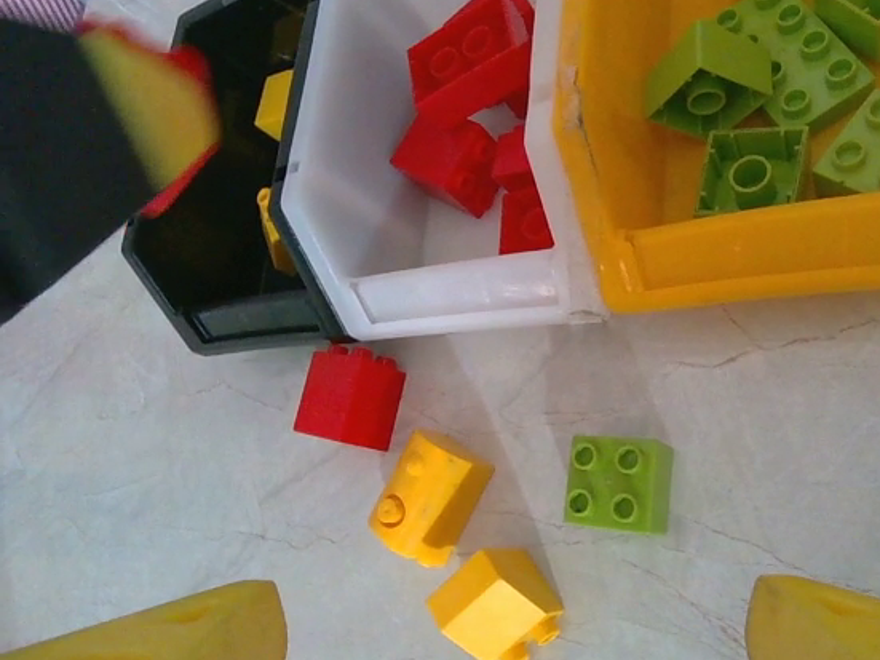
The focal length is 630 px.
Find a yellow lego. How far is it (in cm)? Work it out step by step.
Location: (499, 604)
Endpoints: (457, 643), (541, 574)
Span in pixels = √((541 − 457)² + (643 − 574)²) = 109 px
True span ≈ 3.9 cm
Distance = focal length × true span ÷ span in pixels = 630 × 3.9 ÷ 109 = 22.5 cm
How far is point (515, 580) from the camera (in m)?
0.221
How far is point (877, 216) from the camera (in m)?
0.168
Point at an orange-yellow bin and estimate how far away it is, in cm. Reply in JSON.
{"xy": [633, 168], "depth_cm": 21.6}
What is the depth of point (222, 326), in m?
0.325
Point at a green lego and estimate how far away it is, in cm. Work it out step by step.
Location: (618, 477)
Endpoints: (569, 478), (669, 488)
Span in pixels = √((669 − 569)² + (488 − 478)²) = 100 px
True span ≈ 3.4 cm
Distance = focal length × true span ÷ span in pixels = 630 × 3.4 ÷ 100 = 21.4 cm
